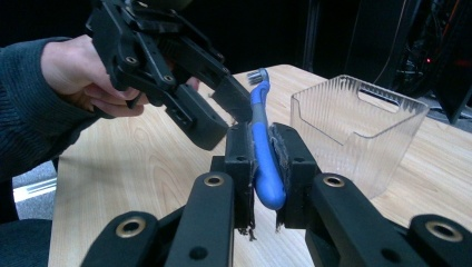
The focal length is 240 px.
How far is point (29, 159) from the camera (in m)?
0.24
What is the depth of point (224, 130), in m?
0.15
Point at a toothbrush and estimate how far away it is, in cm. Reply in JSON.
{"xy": [267, 180], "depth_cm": 8.1}
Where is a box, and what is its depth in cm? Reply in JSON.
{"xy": [356, 120], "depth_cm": 31.5}
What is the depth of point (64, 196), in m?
0.30
